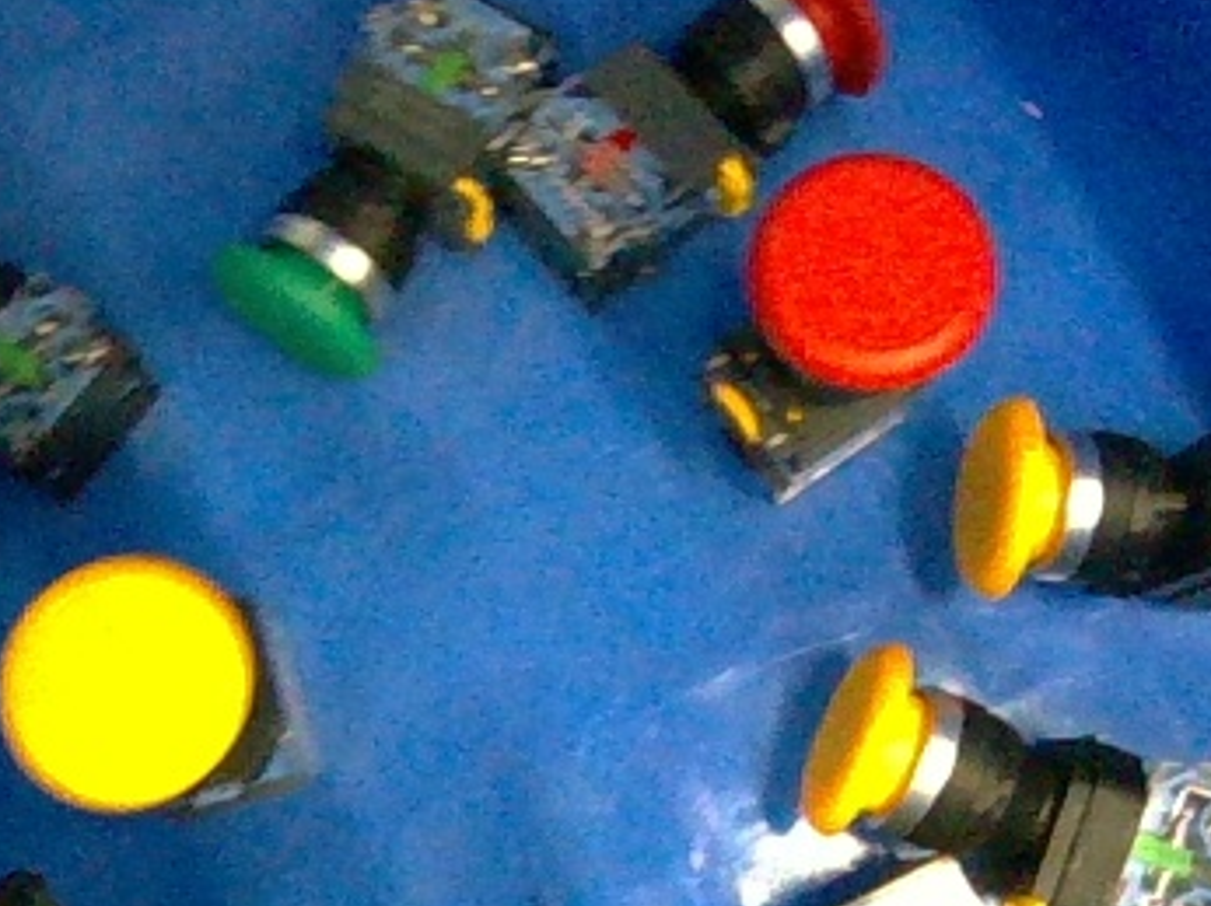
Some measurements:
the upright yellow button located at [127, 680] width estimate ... 3.7 cm
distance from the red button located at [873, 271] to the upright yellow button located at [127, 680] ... 13.2 cm
